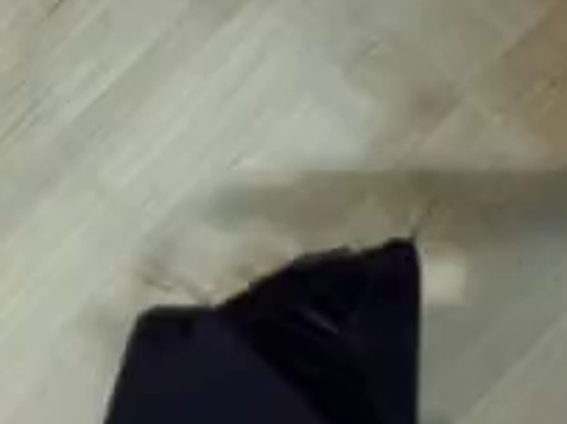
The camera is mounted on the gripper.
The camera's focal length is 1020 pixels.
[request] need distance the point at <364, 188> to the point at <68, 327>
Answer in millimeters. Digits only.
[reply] 131
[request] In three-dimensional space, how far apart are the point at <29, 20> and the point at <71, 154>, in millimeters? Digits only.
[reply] 59
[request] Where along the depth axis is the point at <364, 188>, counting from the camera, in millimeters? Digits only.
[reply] 414
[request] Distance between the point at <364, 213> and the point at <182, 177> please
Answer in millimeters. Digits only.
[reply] 75
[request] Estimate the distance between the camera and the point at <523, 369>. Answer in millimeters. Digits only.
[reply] 400
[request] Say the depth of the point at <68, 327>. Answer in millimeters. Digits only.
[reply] 424
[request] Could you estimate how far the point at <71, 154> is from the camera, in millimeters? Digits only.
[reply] 429
